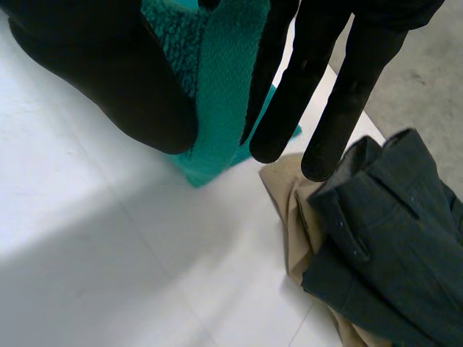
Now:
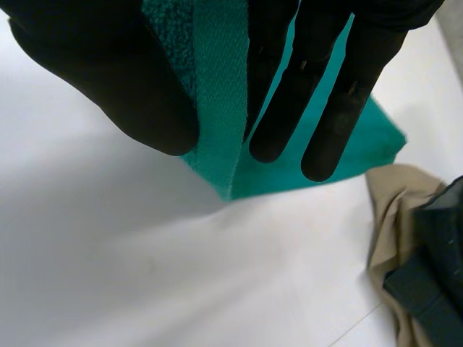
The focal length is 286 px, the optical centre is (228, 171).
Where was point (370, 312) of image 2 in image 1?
[304, 320]
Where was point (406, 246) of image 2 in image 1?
[314, 238]
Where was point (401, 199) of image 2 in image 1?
[297, 191]
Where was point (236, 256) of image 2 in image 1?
[119, 330]
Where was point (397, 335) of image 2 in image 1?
[339, 329]
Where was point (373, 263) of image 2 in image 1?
[291, 265]
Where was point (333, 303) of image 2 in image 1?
[260, 328]
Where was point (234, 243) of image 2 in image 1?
[113, 315]
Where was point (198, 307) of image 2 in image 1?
out of view
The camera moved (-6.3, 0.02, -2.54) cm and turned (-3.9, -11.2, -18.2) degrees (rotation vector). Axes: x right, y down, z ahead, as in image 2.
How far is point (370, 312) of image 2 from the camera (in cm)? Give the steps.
Same point in image 1: (304, 320)
Lens distortion: small
Without the rotation = (304, 320) rotated by (3.9, 11.2, 18.2) degrees = (313, 329)
Disparity in x = 313 - 370 = -57 px
Pixels from centre = 313 - 228 = 85 px
Depth = (focal length × move right - pixels from centre × move ahead) / disparity = (286 × (-6.3) - 85 × (-2.54)) / (-57) = (-1801.8 - (-215.9)) / (-57) = -1585.9 / (-57) = 27.8 cm
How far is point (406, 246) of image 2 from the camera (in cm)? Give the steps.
Same point in image 1: (314, 238)
Lens distortion: small
Without the rotation = (314, 238) rotated by (3.9, 11.2, 18.2) degrees = (352, 256)
Disparity in x = 352 - 406 = -54 px
Pixels from centre = 352 - 228 = 124 px
Depth = (focal length × move right - pixels from centre × move ahead) / disparity = (286 × (-6.3) - 124 × (-2.54)) / (-54) = (-1801.8 - (-314.96)) / (-54) = -1486.84 / (-54) = 27.5 cm
